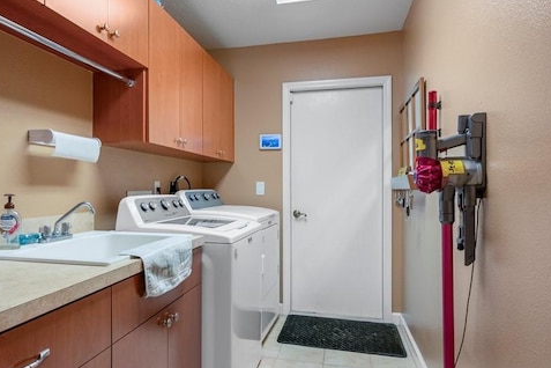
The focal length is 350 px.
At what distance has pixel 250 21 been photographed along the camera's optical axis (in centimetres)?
271

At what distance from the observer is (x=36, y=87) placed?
4.76 ft

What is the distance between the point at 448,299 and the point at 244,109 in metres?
2.39

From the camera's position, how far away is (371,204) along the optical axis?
3015mm

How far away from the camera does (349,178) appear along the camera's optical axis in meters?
3.05

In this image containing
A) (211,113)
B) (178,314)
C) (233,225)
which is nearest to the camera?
(178,314)

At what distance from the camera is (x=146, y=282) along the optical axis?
1109 mm

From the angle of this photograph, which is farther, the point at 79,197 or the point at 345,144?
the point at 345,144

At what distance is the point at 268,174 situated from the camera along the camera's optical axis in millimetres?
3128

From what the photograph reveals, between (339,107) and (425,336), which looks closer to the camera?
(425,336)

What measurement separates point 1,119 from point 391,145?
8.56 feet

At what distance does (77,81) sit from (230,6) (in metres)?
1.26

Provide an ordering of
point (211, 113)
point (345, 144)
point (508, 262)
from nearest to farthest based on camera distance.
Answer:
1. point (508, 262)
2. point (211, 113)
3. point (345, 144)

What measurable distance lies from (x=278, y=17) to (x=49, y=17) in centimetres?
180

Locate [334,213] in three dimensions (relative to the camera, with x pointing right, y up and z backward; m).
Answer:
(0.50, -0.26, -3.06)

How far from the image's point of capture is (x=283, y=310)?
3077mm

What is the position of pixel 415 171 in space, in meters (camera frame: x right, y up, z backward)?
(0.44, 0.04, -1.15)

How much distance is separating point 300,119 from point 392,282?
1.58 m

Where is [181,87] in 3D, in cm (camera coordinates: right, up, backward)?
(-57, 58, -210)

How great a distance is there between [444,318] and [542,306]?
0.39 m

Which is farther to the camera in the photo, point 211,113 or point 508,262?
point 211,113

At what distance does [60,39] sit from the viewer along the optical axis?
1.39 metres

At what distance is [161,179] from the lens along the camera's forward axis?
2.47m
